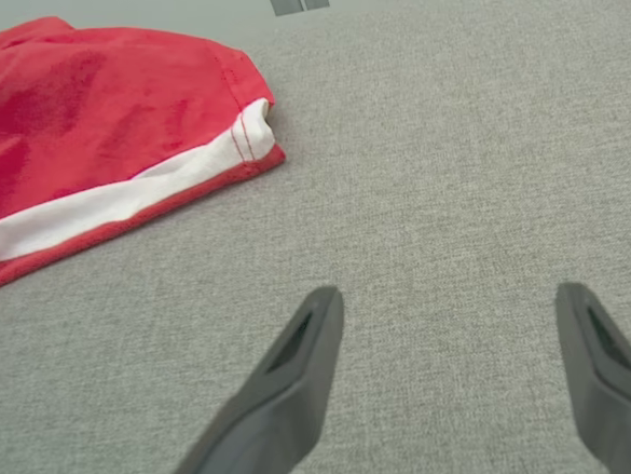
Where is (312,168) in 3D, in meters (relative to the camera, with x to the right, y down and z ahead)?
(-0.001, -0.030, 0.245)

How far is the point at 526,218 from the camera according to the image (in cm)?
18.7

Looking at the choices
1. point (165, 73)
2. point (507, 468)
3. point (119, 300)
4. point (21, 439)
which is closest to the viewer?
point (507, 468)

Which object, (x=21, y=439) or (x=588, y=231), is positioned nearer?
(x=588, y=231)

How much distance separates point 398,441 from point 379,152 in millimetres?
131

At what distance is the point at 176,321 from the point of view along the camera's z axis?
20.6 centimetres

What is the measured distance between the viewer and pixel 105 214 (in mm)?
256

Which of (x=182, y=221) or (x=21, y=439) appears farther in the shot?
(x=182, y=221)

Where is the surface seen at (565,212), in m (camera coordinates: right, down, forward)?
(0.091, -0.010, 0.183)

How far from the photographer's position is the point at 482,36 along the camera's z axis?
29.5 cm

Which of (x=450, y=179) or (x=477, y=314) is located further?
(x=450, y=179)

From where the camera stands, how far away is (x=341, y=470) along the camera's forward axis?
152mm

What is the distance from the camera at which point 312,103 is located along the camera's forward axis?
289mm

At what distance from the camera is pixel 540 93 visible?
23.7cm

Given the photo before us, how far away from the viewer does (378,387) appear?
6.41 inches

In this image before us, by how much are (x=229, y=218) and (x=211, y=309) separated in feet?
0.153

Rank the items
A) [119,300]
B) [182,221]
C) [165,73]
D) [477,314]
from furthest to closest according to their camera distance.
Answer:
[165,73]
[182,221]
[119,300]
[477,314]

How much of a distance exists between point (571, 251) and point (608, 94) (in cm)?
9.7

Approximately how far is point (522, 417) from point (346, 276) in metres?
0.080

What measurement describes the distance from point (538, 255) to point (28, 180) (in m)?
0.229

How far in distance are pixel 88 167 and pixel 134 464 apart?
145 mm

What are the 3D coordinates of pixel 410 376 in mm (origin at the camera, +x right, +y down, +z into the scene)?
(29, 43, 162)

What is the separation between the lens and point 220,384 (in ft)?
0.599
